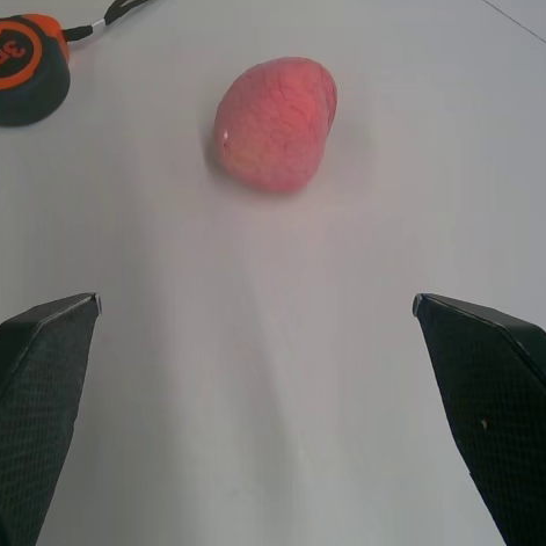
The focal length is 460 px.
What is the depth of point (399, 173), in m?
0.24
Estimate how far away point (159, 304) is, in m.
0.22
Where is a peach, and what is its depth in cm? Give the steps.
Pixel: (275, 123)
Edges: (252, 188), (292, 57)
Span in the image = √((292 − 252)² + (188 − 57)²) = 137 px
Actual span ≈ 6.2 cm
Depth = focal length × actual span / span in the image = 460 × 6.2 / 137 = 20.8 cm
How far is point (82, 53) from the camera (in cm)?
27.5
